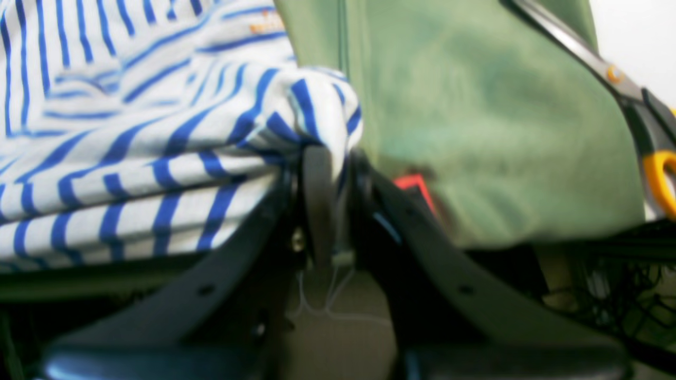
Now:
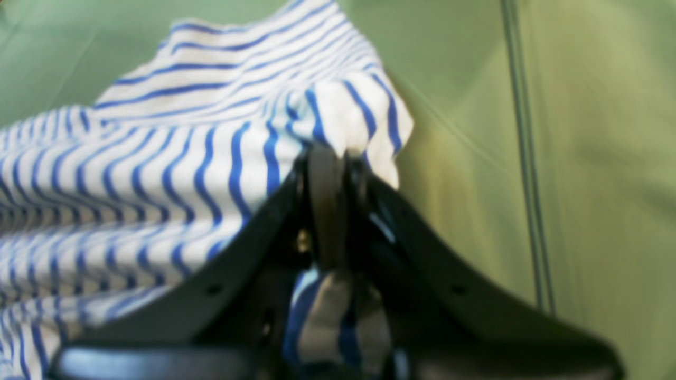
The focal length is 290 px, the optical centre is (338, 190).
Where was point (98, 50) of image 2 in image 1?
out of view
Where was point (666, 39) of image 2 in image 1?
out of view
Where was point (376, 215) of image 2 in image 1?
on the gripper
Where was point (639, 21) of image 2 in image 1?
out of view
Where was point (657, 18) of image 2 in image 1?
out of view
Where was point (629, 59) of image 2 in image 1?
out of view
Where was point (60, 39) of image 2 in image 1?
out of view
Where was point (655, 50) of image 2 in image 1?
out of view
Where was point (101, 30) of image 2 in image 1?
out of view
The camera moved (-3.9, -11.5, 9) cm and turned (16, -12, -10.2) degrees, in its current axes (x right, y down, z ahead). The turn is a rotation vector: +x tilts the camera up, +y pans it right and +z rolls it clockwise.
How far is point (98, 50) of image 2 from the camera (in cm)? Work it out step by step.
In image 1: out of view, so can't triangulate
Depth by eye ≈ 27.8 cm
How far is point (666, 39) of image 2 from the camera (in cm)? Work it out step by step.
In image 1: out of view, so can't triangulate
Depth by eye ≈ 18.8 cm
